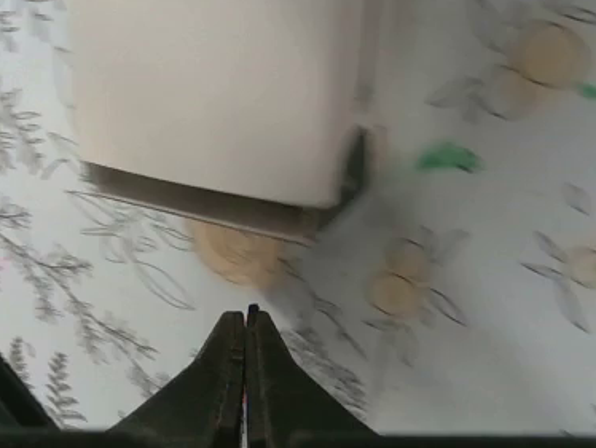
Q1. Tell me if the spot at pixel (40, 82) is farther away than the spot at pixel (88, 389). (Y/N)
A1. N

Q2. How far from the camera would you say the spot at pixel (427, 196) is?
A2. Around 5.5 in

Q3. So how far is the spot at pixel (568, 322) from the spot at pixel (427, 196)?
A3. Around 1.6 in

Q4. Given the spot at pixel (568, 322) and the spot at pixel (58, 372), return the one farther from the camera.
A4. The spot at pixel (58, 372)

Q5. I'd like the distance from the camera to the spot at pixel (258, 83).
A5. Around 4.2 in

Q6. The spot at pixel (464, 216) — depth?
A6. Around 5.4 in

